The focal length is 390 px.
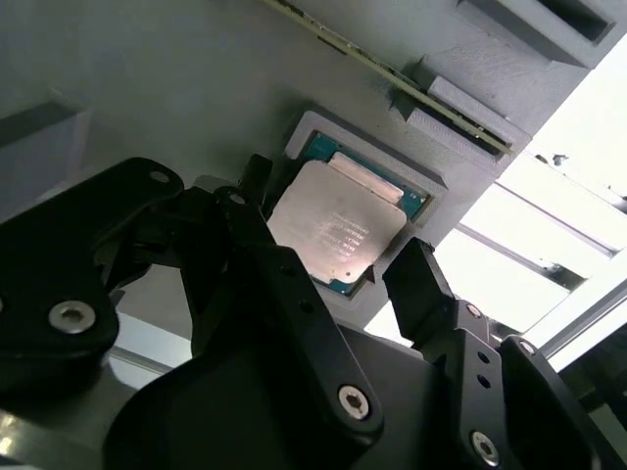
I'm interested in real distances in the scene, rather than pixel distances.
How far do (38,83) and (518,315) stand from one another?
0.735 feet

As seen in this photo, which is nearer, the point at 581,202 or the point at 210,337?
the point at 210,337

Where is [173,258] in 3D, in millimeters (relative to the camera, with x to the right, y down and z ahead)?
(-36, 6, 100)

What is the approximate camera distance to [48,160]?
13.2 cm

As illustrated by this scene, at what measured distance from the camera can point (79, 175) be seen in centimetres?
15.2

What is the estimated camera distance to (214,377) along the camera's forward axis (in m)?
0.064

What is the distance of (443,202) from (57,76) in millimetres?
146

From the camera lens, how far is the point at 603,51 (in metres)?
0.100

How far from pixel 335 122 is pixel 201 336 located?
0.079 metres

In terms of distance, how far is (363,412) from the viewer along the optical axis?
2.42 inches

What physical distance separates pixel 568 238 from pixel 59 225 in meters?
0.184

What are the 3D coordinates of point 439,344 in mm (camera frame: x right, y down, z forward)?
(34, 29, 102)

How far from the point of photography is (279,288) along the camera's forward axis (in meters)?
0.079

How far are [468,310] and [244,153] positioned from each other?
9.4cm

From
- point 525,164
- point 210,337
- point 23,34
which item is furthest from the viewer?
point 525,164

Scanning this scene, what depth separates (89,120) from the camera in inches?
5.53

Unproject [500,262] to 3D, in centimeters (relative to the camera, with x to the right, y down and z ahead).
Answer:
(8.4, 1.3, 17.3)

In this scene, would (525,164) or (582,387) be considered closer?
(525,164)

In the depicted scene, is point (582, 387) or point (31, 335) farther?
point (582, 387)

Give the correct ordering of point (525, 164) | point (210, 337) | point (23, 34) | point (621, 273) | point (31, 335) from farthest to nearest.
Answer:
point (621, 273) → point (525, 164) → point (23, 34) → point (210, 337) → point (31, 335)

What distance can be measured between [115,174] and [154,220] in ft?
0.050

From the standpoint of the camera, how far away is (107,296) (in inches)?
2.50

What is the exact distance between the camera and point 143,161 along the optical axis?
0.104 meters
